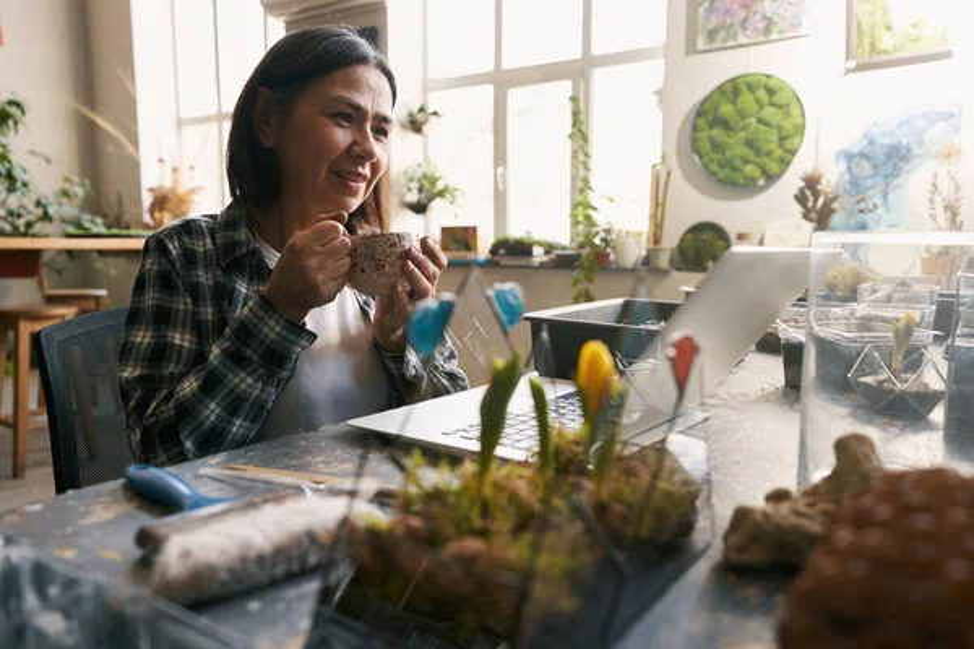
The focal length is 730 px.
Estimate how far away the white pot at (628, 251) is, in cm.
335.5
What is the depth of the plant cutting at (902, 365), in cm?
86.5
